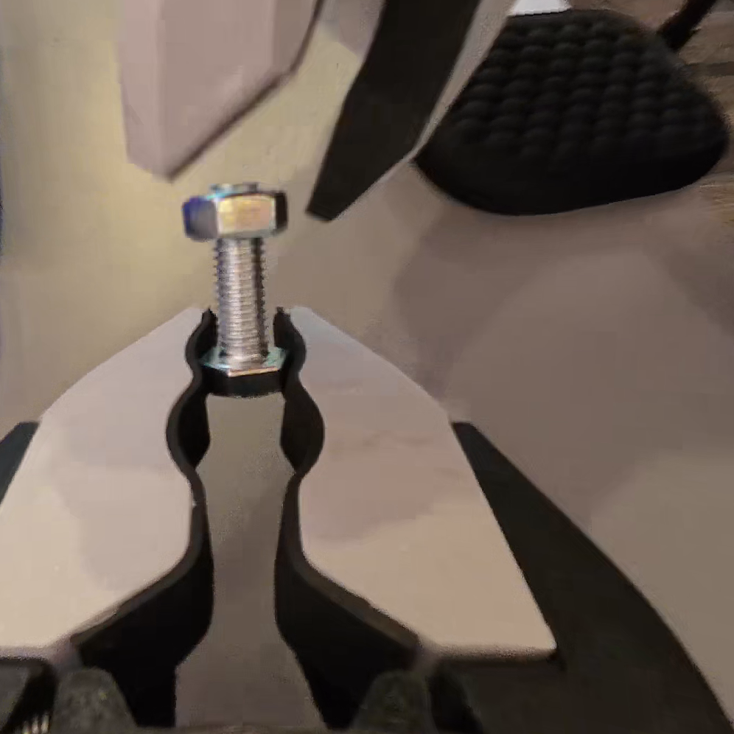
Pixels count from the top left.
[request] In this photo, does point x=594, y=377 lie less than 500 millimetres from the point the shot was taken from?
(A) No (B) Yes
[reply] B
[request] How far away does point x=144, y=643 sit from the point where this was shot?
(A) 144 millimetres (B) 43 millimetres (C) 96 millimetres (D) 64 millimetres
[reply] D
[request] Distance of point x=294, y=98 relative to point x=144, y=643?
(A) 293 millimetres (B) 208 millimetres
[reply] A
[request] Please report the distance between the lens and point x=32, y=556.
(A) 111 millimetres (B) 65 millimetres
[reply] B
[request] Compute the depth of point x=319, y=106 in camera coordinates.
(A) 609 millimetres (B) 1211 millimetres (C) 306 millimetres
[reply] C
[request] How far do you reckon point x=359, y=35 is from point x=594, y=377?
(A) 27 millimetres (B) 101 millimetres (C) 52 millimetres (D) 195 millimetres
[reply] D
